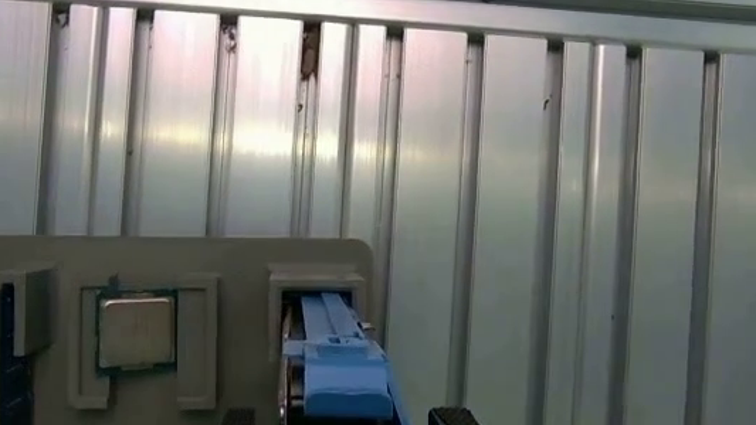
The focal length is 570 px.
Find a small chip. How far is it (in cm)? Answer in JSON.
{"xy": [135, 322], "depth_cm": 24.8}
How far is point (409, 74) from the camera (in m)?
0.273
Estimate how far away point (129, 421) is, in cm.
25.6
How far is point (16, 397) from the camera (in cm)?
24.2
